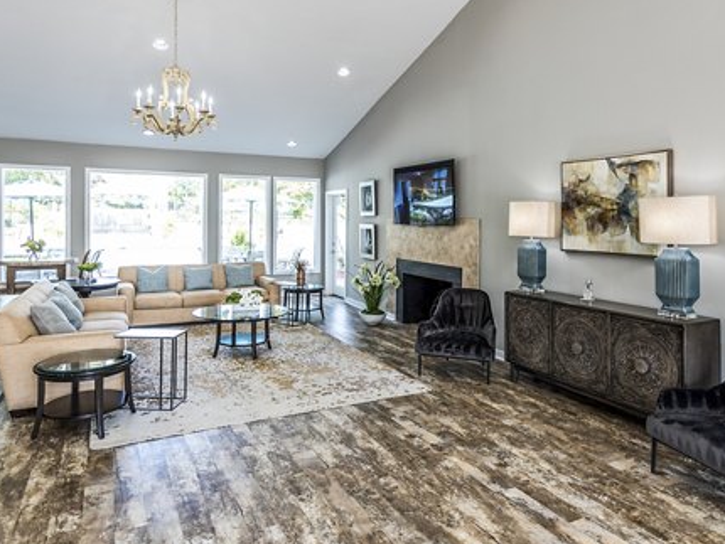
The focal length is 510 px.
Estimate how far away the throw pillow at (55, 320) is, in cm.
409.0
